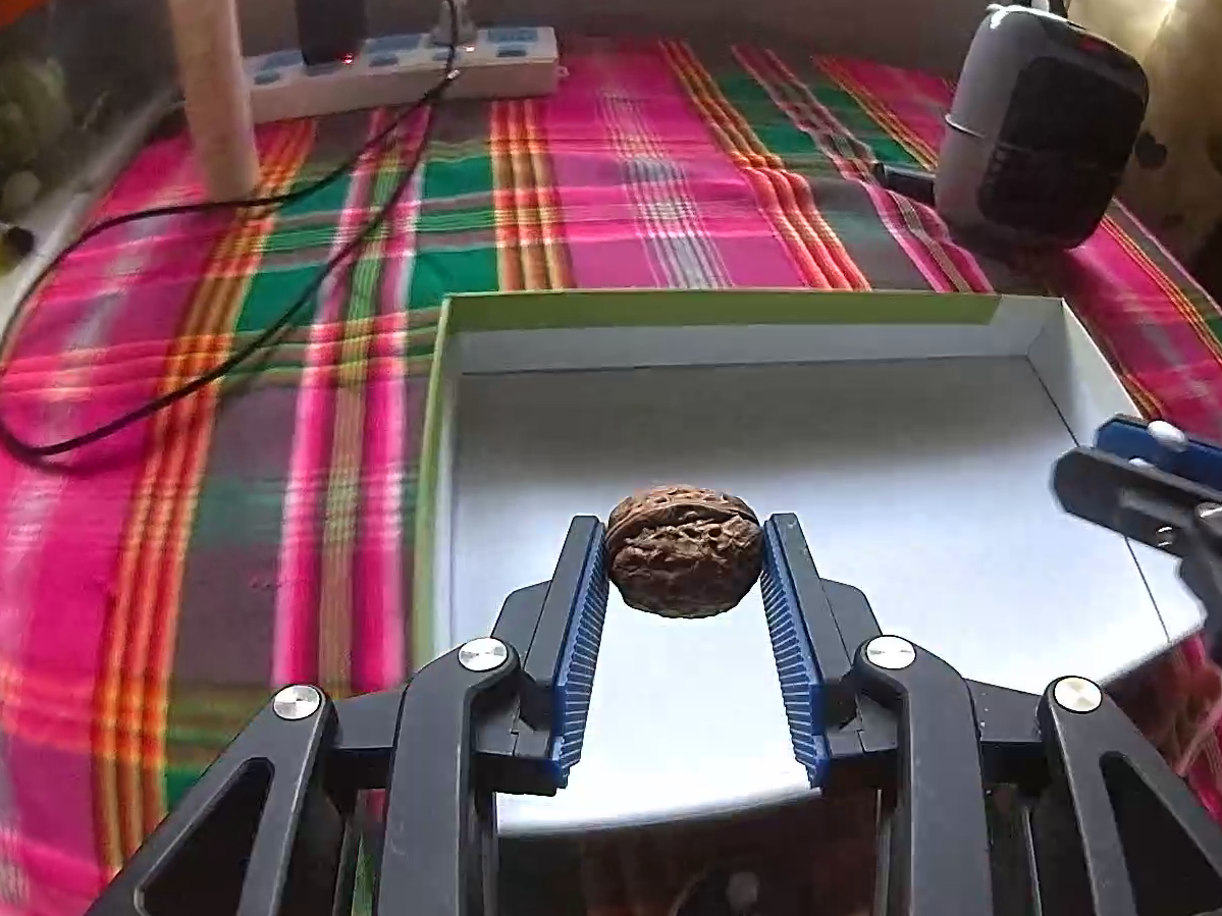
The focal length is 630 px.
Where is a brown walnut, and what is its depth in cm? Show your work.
Pixel: (684, 550)
Edge pixels: (684, 485), (684, 618)
Span in the image = 618 − 485 = 133 px
Real span ≈ 2.5 cm
Distance = focal length × real span / span in the image = 630 × 2.5 / 133 = 11.8 cm
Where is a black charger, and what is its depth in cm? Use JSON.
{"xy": [329, 10], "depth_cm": 30.0}
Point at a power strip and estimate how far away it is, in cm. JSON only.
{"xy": [409, 73], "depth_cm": 32.5}
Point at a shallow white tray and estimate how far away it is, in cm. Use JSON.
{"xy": [745, 346], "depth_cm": 21.6}
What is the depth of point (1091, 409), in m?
0.214
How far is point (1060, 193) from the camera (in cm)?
28.8
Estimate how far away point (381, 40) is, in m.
0.351
